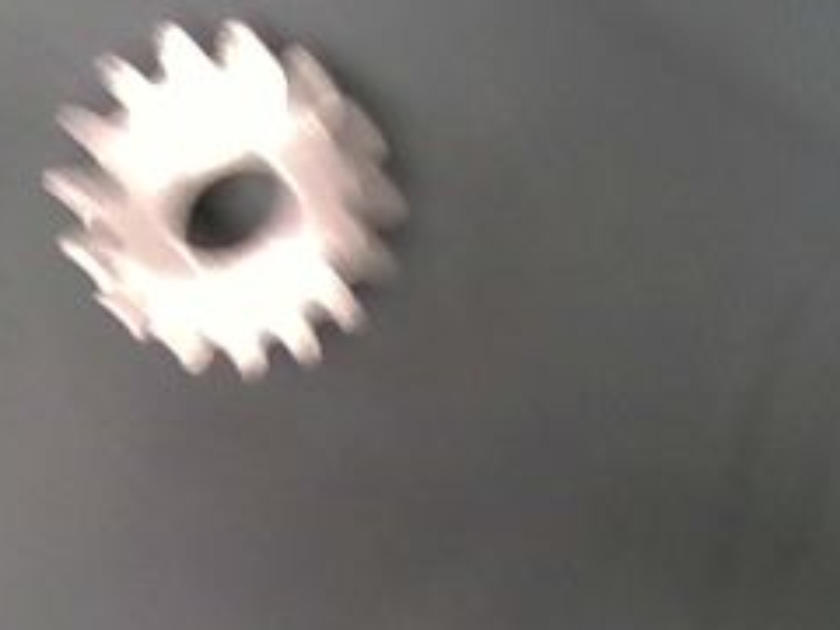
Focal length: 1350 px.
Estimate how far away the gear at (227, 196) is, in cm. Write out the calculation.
Physical span ≈ 4.1 cm
Opposite edges: (105, 304), (342, 96)
Apparent span = √((342 - 105)² + (304 - 96)²) = 315 px
Distance from the camera = focal length × physical span / apparent span = 1350 × 4.1 / 315 = 17.6 cm
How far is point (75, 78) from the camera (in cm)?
19.0
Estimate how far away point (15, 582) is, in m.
0.222
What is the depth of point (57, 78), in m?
0.190
